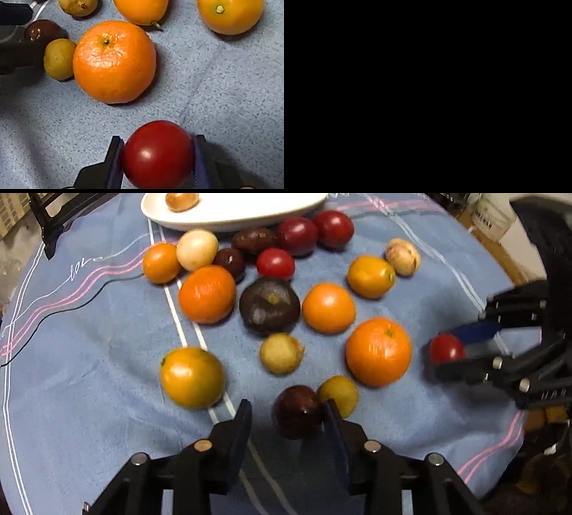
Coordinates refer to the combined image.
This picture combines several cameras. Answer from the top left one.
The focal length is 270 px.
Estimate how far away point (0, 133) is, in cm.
16.5
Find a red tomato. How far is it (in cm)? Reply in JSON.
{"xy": [158, 156], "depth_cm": 10.3}
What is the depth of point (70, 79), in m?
0.17
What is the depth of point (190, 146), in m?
0.11
